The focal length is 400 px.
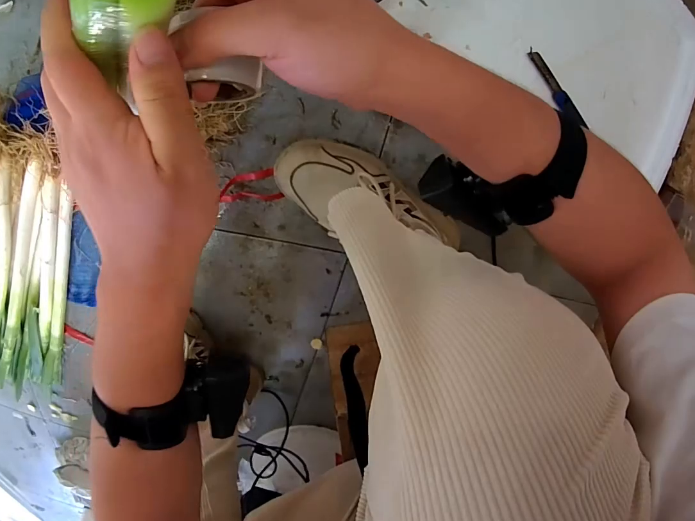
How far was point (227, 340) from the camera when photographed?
639 mm

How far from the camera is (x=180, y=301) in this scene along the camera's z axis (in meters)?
0.196

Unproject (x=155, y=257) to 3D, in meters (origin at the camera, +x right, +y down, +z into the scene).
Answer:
(-0.092, -0.002, 0.174)

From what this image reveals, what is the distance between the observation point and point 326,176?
47.0 cm

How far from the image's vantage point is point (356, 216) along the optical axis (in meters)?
0.329

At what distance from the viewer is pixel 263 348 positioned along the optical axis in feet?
2.147

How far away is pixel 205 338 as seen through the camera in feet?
2.047

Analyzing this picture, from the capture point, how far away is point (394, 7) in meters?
0.402

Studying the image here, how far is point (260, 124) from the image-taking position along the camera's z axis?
1.561 feet

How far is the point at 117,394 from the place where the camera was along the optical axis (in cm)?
19.4

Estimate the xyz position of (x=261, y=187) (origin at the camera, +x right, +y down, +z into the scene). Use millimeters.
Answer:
(-114, -99, 517)

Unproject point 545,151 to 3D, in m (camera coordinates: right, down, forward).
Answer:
(0.107, -0.058, 0.186)
